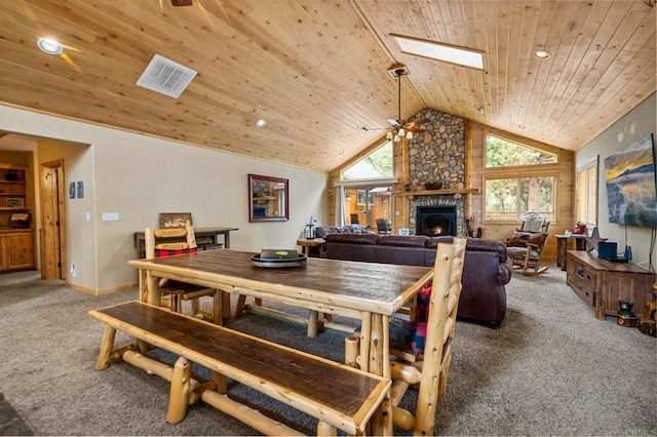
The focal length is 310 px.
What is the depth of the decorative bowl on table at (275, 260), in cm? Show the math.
Edge pixels: (250, 261), (306, 258)
Actual size ≈ 40.0 cm
Size in pixels = √((306 − 250)² + (261 − 258)²) = 56 px
Distance from the camera = focal length × actual size / size in pixels = 310 × 40.0 / 56 = 221.4 cm
